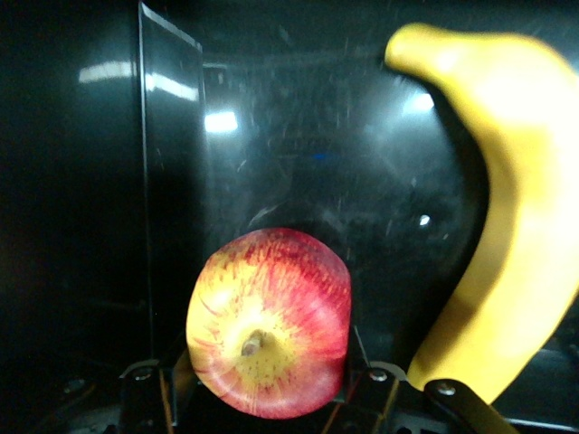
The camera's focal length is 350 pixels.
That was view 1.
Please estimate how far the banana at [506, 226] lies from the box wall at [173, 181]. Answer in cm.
16.3 cm
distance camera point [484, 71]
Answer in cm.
13.7 cm
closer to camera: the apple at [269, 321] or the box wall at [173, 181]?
the apple
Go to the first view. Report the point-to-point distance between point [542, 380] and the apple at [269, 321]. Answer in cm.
16.7 cm
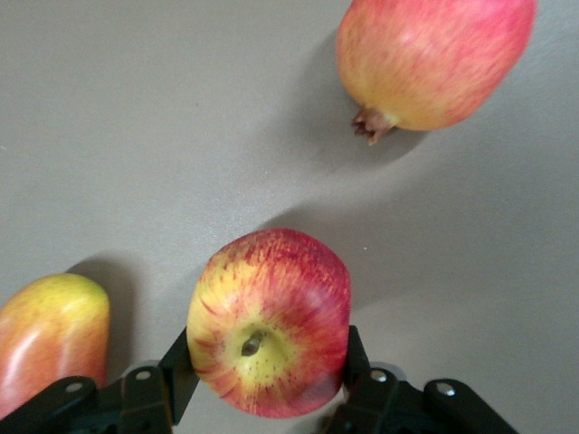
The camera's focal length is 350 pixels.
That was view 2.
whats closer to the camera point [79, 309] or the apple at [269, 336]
the apple at [269, 336]
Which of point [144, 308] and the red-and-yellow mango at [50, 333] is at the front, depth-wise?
the red-and-yellow mango at [50, 333]
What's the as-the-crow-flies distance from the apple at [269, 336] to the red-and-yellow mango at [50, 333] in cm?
12.3 cm
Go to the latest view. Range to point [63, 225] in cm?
21.6 cm
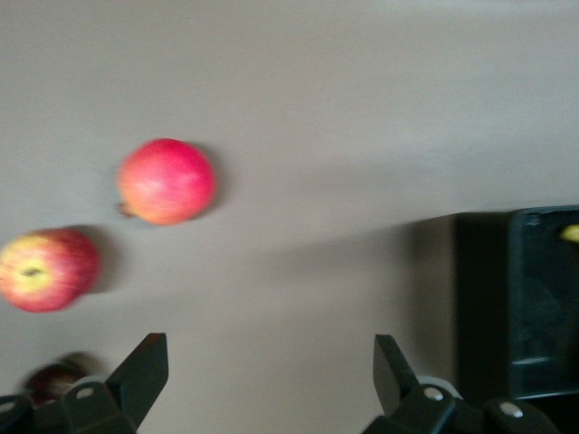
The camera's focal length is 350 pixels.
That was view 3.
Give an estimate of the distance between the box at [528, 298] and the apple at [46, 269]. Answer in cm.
48.5 cm
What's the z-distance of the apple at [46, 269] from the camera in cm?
28.4 cm
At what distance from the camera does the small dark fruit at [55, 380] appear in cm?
30.9 cm
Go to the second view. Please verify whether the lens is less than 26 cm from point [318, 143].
yes
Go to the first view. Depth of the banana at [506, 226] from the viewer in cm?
14.6 cm
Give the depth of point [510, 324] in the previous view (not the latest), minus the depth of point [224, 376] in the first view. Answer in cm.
7.8 cm
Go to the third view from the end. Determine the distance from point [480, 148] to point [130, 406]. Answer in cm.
17.6 cm
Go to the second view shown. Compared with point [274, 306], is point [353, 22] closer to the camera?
no
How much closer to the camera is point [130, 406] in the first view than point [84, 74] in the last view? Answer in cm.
23.7 cm
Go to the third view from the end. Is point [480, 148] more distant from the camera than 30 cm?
no
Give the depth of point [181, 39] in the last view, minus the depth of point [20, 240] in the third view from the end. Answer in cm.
21.8 cm
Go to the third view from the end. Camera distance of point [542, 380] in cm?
18.9 cm
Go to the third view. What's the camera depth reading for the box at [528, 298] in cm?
39.5 cm
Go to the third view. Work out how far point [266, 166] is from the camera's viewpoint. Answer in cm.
35.6 cm
